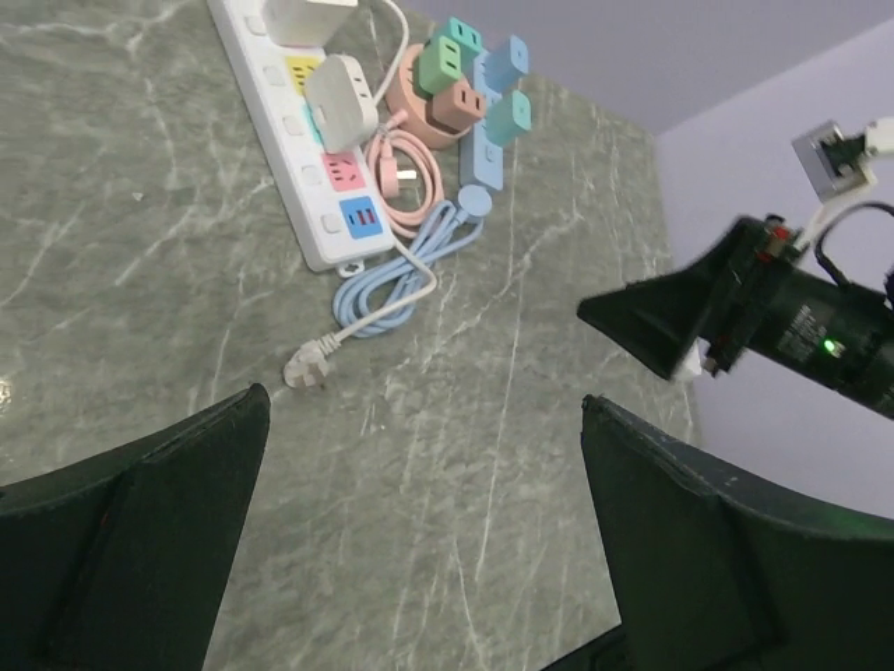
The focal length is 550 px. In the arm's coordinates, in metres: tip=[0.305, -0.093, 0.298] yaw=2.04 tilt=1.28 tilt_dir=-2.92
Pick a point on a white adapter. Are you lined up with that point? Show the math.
White adapter: at (337, 90)
Spot straight below the gripper: (160, 463)
Error right in the picture: about 0.061 m
Error up in the picture: about 0.282 m
Picture right, in the arm's axes = (cos(yaw), sin(yaw)) = (cos(2.04), sin(2.04)) = (-0.452, 0.892)
Picture up, in the arm's axes = (-sin(yaw), cos(yaw)) = (-0.892, -0.452)
Move = error right * picture right + error up * picture up = 0.061 * (-0.452, 0.892) + 0.282 * (-0.892, -0.452) = (-0.279, -0.073) m
Goal = tip + move = (0.305, -0.093) + (-0.279, -0.073) = (0.026, -0.166) m
Length of the move = sqrt((-0.279)^2 + (-0.073)^2) = 0.288 m
Lined up (within 0.02 m)? 0.288 >= 0.02, so no
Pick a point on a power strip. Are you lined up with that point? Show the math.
Power strip: at (330, 196)
Spot straight below the gripper: (160, 463)
Error right in the picture: about 0.085 m
Error up in the picture: about 0.218 m
Picture right, in the arm's axes = (cos(yaw), sin(yaw)) = (cos(2.04), sin(2.04)) = (-0.452, 0.892)
Picture up, in the arm's axes = (-sin(yaw), cos(yaw)) = (-0.892, -0.452)
Move = error right * picture right + error up * picture up = 0.085 * (-0.452, 0.892) + 0.218 * (-0.892, -0.452) = (-0.233, -0.023) m
Goal = tip + move = (0.305, -0.093) + (-0.233, -0.023) = (0.072, -0.116) m
Length of the move = sqrt((-0.233)^2 + (-0.023)^2) = 0.234 m
Lined up (within 0.02 m)? 0.234 >= 0.02, so no
